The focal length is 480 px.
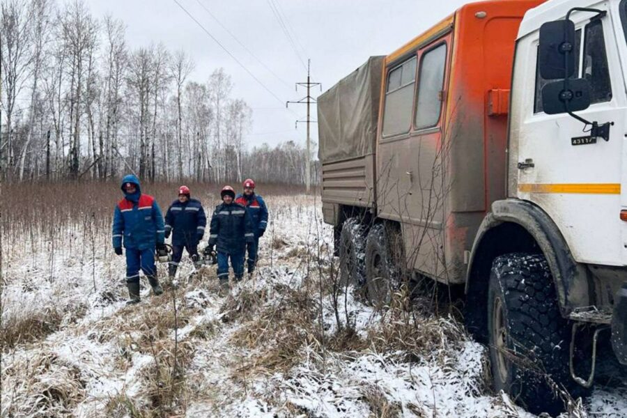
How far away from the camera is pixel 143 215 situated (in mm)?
6242

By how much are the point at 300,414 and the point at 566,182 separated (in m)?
2.07

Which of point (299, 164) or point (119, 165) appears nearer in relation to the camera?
point (119, 165)

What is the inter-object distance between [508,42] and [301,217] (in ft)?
38.9

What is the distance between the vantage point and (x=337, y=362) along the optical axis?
3.59m

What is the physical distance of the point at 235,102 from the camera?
155ft

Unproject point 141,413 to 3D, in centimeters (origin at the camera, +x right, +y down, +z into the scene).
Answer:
(-113, 135, 319)

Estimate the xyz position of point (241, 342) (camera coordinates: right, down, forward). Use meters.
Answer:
(-0.64, 1.19, 4.31)

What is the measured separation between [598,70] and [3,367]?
4.54 meters

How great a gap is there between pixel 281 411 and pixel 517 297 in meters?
1.59

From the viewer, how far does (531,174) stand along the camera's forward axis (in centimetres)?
296

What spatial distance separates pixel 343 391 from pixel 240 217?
3732 millimetres

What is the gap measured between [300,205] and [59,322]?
44.2ft

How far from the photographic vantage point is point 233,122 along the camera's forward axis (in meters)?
46.7

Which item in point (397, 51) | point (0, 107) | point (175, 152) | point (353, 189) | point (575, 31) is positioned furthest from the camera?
point (175, 152)

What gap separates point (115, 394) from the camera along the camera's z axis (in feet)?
11.1

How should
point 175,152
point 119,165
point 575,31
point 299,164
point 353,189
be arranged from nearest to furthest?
point 575,31
point 353,189
point 119,165
point 175,152
point 299,164

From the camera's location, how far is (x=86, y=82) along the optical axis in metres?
28.3

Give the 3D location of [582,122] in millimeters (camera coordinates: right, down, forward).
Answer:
(1419, -455, 2561)

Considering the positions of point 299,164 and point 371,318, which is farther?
point 299,164

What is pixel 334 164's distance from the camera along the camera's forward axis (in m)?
7.41

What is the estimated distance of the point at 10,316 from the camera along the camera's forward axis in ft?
16.7
